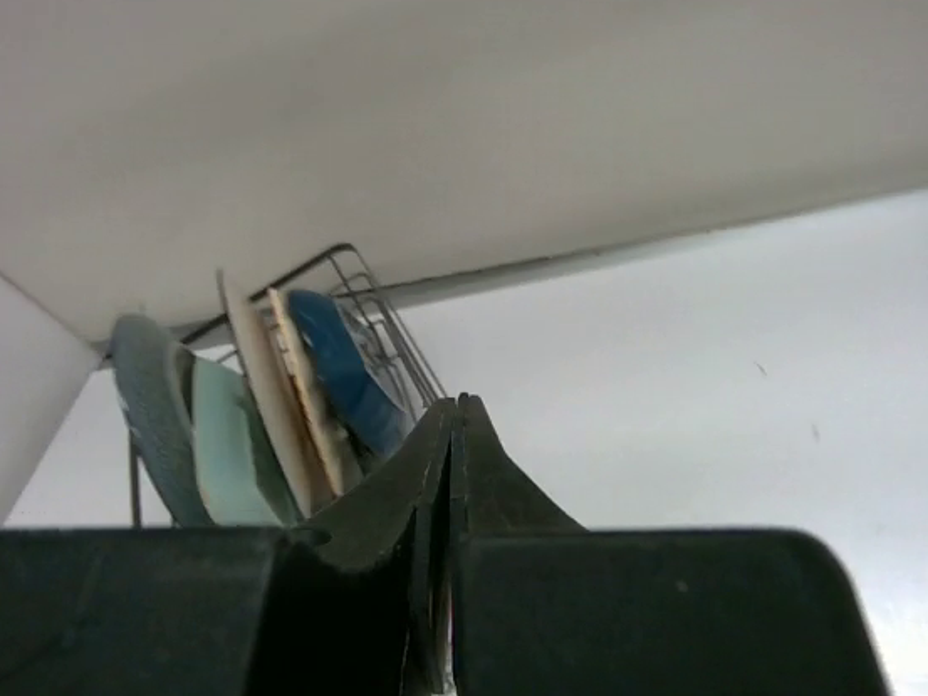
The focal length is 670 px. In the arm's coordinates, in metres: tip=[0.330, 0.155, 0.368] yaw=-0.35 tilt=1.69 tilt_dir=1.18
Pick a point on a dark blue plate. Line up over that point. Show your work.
Dark blue plate: at (349, 373)
Where the gripper would land: below the picture
Offset right in the picture ~ -0.159 m
Offset up in the picture ~ 0.222 m
Picture right, in the arm's axes = (cos(yaw), sin(yaw)) = (cos(-0.35), sin(-0.35)) = (0.939, -0.343)
Picture up, in the arm's axes = (-sin(yaw), cos(yaw)) = (0.343, 0.939)
Move = offset right * picture right + offset up * picture up = -0.159 * (0.939, -0.343) + 0.222 * (0.343, 0.939) = (-0.073, 0.263) m
Goal = tip + move = (0.330, 0.155) + (-0.073, 0.263) = (0.257, 0.418) m
Distance to move = sqrt((-0.073)**2 + 0.263**2) = 0.273 m
Lined up before moving (within 0.02 m)? 0.273 >= 0.02, so no
